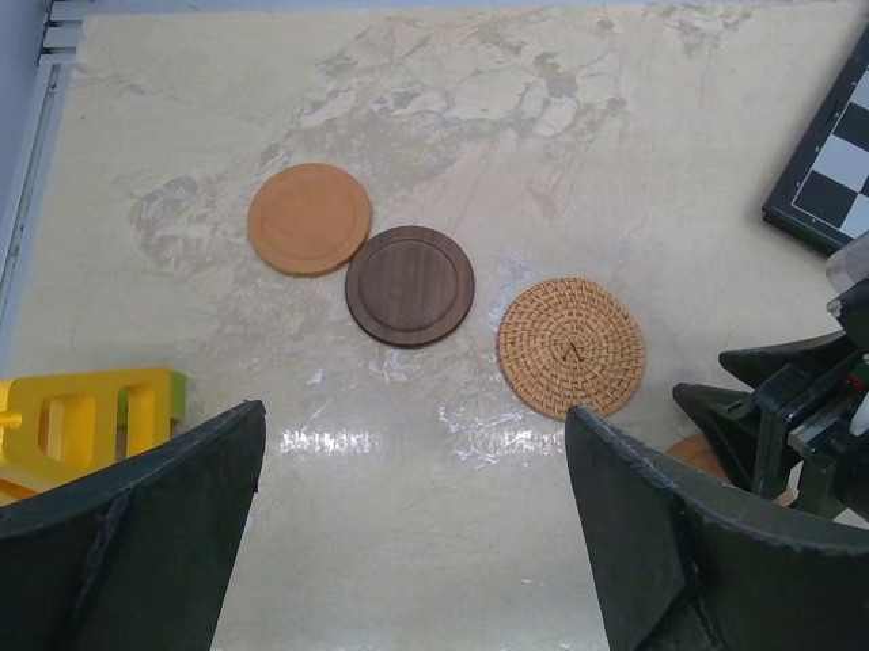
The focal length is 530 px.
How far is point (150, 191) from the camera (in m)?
0.398
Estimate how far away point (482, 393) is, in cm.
35.1
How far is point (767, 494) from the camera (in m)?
0.258
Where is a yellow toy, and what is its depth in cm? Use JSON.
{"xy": [59, 419], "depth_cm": 24.9}
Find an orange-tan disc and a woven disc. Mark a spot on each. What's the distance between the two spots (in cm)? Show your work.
Orange-tan disc: pixel (308, 217), depth ≈ 38.3 cm
Woven disc: pixel (572, 349), depth ≈ 35.4 cm
Difference across the image ≈ 20.6 cm
Depth difference = 38.3 - 35.4 = 2.9 cm
Total distance = √(difference across the image² + depth difference²) = √(20.6² + 2.9²) = 20.8 cm
